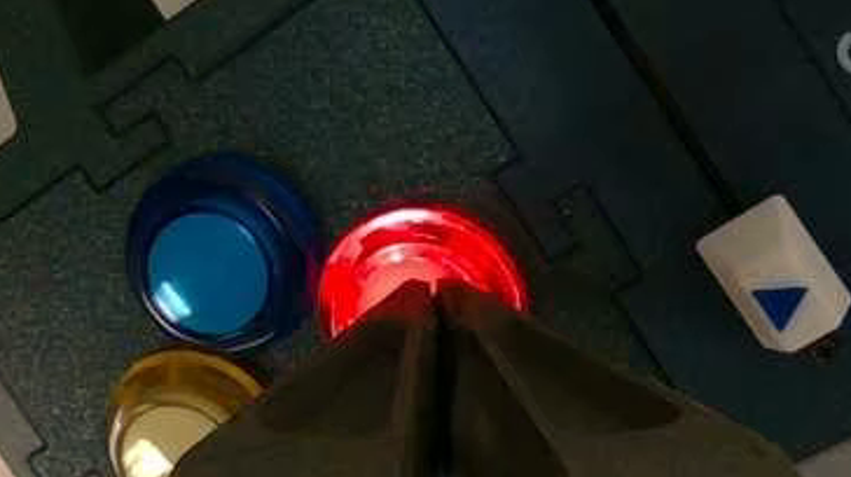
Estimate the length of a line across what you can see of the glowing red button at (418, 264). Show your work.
Actual size ≈ 2.9 cm
Opposite edges: (318, 279), (508, 251)
Apparent size = sqrt((508 - 318)^2 + (279 - 251)^2) = 192 px
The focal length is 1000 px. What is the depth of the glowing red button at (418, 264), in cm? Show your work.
Depth = focal length * actual size / apparent size = 1000 * 2.9 / 192 = 15.1 cm
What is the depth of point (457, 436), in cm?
12.6
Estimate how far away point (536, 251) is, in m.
0.151
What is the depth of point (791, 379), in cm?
14.7
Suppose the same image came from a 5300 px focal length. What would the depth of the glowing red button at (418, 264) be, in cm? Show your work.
Depth = focal length * actual size / apparent size = 5300 * 2.9 / 192 = 80.1 cm
